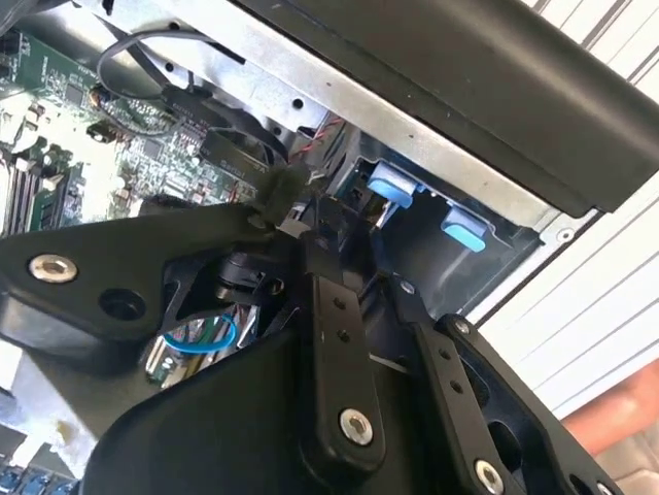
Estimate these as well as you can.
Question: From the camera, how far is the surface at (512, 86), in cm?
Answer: Approx. 11.1 centimeters.

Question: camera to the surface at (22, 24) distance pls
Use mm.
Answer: Approx. 263 millimeters.

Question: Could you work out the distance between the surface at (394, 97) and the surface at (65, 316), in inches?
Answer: Approx. 3.8 inches.

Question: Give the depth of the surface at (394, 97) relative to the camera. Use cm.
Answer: Approx. 11.5 centimeters.

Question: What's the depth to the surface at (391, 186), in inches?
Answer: Approx. 5.5 inches.

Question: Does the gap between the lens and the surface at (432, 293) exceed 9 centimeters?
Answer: Yes.

